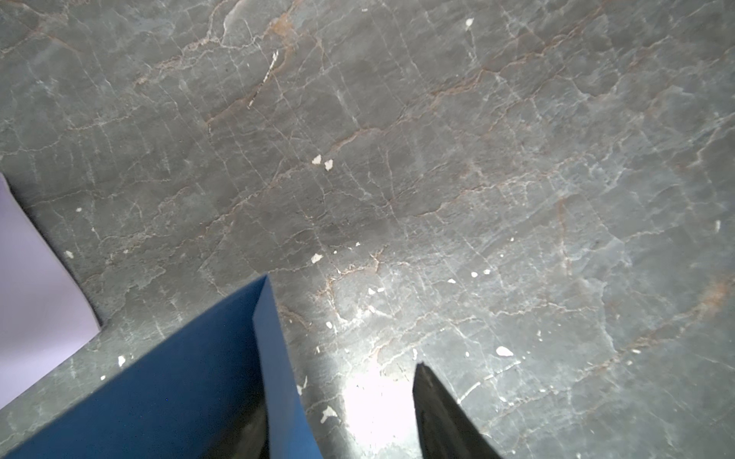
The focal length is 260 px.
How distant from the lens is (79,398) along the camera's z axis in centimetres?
16.0

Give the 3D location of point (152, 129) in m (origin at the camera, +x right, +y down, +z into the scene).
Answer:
(-0.118, -0.055, 0.151)

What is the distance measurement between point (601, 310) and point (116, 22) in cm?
32.1

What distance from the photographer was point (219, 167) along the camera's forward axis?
0.494 feet

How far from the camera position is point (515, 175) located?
0.480 feet

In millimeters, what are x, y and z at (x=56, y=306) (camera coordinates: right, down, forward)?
(-181, 43, 156)

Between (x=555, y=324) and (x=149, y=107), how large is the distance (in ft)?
0.869

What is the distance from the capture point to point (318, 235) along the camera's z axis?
0.495 feet

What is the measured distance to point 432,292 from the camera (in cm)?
15.1

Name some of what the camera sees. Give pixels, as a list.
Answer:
- lilac sheet (32, 278)
- envelope (178, 377)

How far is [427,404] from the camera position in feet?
0.247

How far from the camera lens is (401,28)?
0.473 ft

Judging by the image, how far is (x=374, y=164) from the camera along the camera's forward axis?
0.486 feet

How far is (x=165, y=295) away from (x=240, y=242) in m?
0.055

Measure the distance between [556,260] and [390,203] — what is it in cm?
10.0
